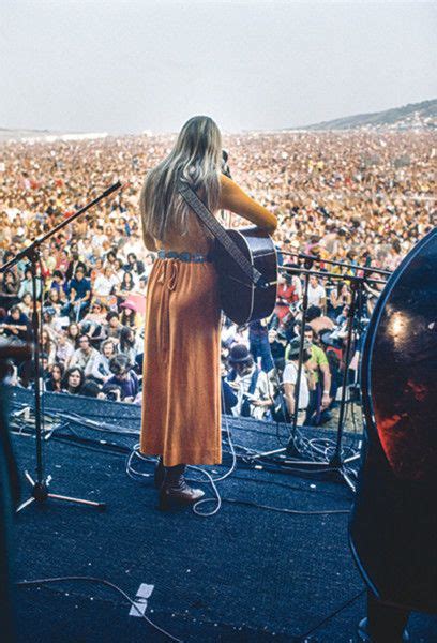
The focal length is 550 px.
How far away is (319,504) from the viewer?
2.38m

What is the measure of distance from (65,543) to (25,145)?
1117 centimetres

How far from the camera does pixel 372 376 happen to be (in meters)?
0.93

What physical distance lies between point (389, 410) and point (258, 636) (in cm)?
107

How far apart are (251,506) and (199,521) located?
25 cm

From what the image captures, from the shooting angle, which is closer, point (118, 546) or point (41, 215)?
point (118, 546)

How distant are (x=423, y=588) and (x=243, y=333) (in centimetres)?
492

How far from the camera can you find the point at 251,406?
15.5 ft

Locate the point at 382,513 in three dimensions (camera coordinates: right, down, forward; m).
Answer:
(0.29, 0.33, 0.96)

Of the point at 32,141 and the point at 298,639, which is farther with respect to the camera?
the point at 32,141

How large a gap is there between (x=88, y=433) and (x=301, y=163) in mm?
8450

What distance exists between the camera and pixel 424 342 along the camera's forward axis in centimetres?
89

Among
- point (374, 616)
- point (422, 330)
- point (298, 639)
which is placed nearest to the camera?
point (422, 330)

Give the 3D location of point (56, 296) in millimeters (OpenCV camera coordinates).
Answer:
(-2145, -333, 7324)

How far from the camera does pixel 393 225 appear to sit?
9266mm

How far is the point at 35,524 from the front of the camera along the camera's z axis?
84.7 inches

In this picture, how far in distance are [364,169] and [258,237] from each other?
27.4 ft

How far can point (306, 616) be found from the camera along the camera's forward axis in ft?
5.62

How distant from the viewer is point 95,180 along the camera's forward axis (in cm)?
1278

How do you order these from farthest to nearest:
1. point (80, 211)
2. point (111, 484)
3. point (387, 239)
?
1. point (387, 239)
2. point (111, 484)
3. point (80, 211)

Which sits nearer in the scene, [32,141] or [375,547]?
[375,547]

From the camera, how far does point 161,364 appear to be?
2.19 metres

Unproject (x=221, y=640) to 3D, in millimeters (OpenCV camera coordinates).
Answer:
(8, 923, 1605)
